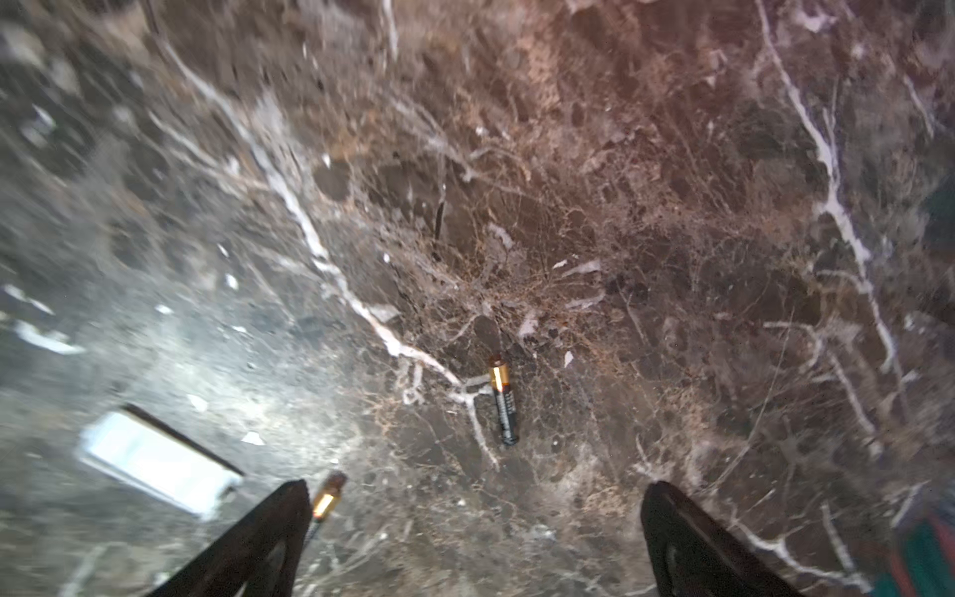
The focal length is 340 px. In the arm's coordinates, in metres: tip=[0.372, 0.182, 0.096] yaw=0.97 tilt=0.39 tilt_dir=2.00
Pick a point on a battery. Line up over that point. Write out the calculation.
Battery: pixel (499, 367)
Spot straight below the gripper: (436, 390)
Gap right in the picture ≈ 0.034 m
Gap up in the picture ≈ 0.009 m
Picture right, in the arm's axes = (cos(yaw), sin(yaw)) = (cos(0.97), sin(0.97)) = (0.565, 0.825)
Picture up, in the arm's axes = (-sin(yaw), cos(yaw)) = (-0.825, 0.565)
Move = gap right × picture right + gap up × picture up = 0.034 × (0.565, 0.825) + 0.009 × (-0.825, 0.565) = (0.012, 0.033) m
Goal = tip + move = (0.372, 0.182) + (0.012, 0.033) = (0.384, 0.215) m
Length of the move = √(0.012² + 0.033²) = 0.035 m
Lined up already (within 0.02 m)? 0.035 ≥ 0.02, so no
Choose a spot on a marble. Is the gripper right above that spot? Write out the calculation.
Marble: pixel (326, 200)
Spot straight below the gripper: (436, 390)
Gap right in the picture ≈ -0.048 m
Gap up in the picture ≈ 0.087 m
Picture right, in the arm's axes = (cos(yaw), sin(yaw)) = (cos(0.97), sin(0.97)) = (0.565, 0.825)
Picture up, in the arm's axes = (-sin(yaw), cos(yaw)) = (-0.825, 0.565)
Move = gap right × picture right + gap up × picture up = -0.048 × (0.565, 0.825) + 0.087 × (-0.825, 0.565) = (-0.099, 0.010) m
Goal = tip + move = (0.372, 0.182) + (-0.099, 0.010) = (0.273, 0.192) m
Length of the move = √((-0.099)² + 0.010²) = 0.100 m
Lined up (within 0.02 m)? 0.100 ≥ 0.02, so no
